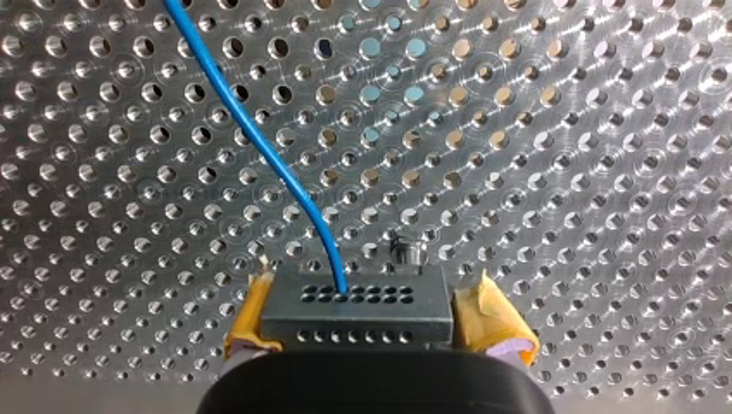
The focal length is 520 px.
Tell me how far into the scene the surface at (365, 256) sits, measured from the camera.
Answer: 27.4 cm
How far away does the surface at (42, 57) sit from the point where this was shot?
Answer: 23.6 cm
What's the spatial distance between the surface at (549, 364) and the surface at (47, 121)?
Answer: 29.3 cm
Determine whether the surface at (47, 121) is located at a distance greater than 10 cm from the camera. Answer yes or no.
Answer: yes
